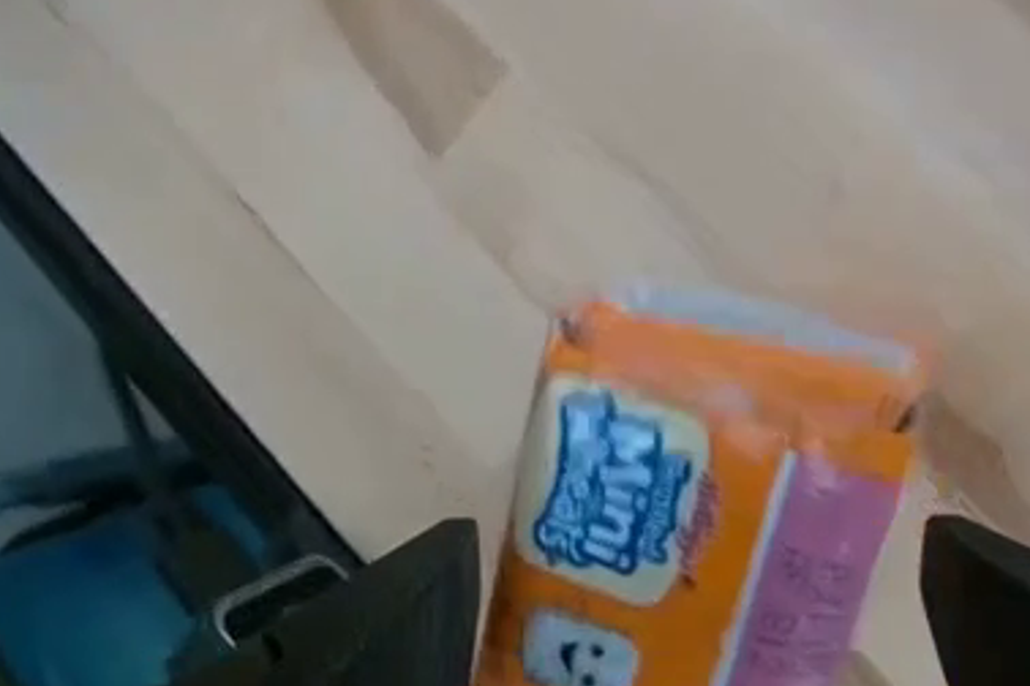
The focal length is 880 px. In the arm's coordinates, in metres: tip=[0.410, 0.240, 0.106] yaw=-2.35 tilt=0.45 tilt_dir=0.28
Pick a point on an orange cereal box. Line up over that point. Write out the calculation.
Orange cereal box: at (682, 627)
Going straight down, the gripper lands at: (713, 553)
Offset right in the image ≈ 0.001 m
Offset up in the image ≈ -0.004 m
Image right, in the arm's axes = (cos(yaw), sin(yaw)) = (cos(-2.35), sin(-2.35)) = (-0.703, -0.711)
Image up, in the arm's axes = (-sin(yaw), cos(yaw)) = (0.711, -0.703)
Move = offset right × image right + offset up × image up = 0.001 × (-0.703, -0.711) + (-0.004) × (0.711, -0.703) = (-0.004, 0.002) m
Target = tip + move = (0.410, 0.240) + (-0.004, 0.002) = (0.406, 0.242) m
Distance to move = √((-0.004)² + 0.002²) = 0.004 m
Lined up before moving (within 0.02 m)? 0.004 < 0.02, so yes
